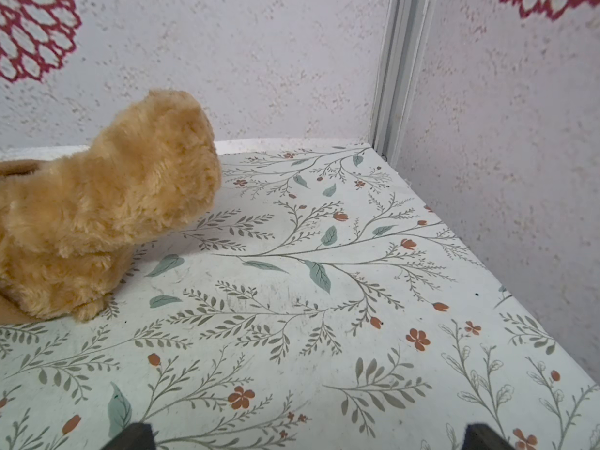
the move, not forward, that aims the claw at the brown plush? left: 168 mm; up: 13 mm
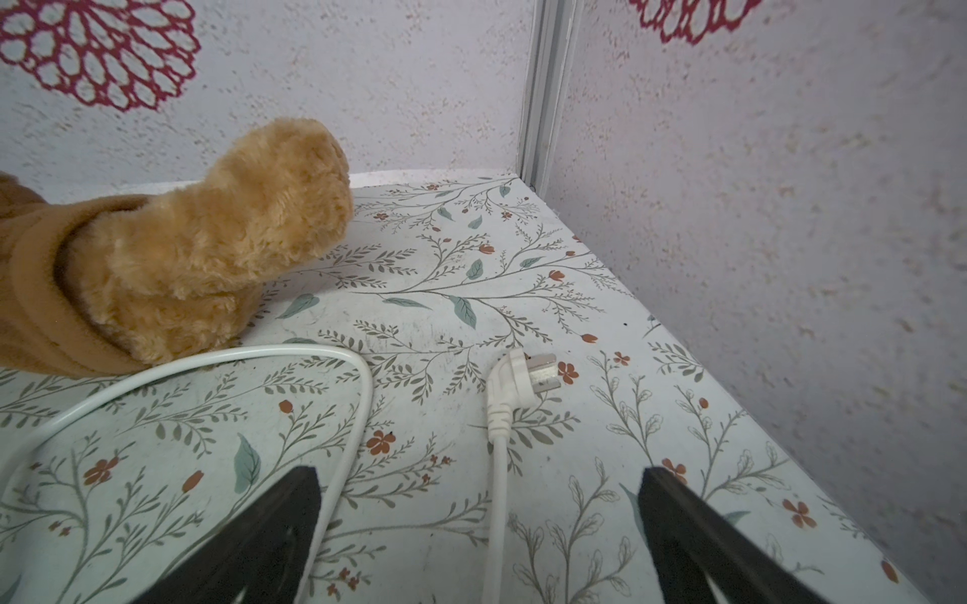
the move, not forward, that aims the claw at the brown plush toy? left: 177 mm; up: 19 mm
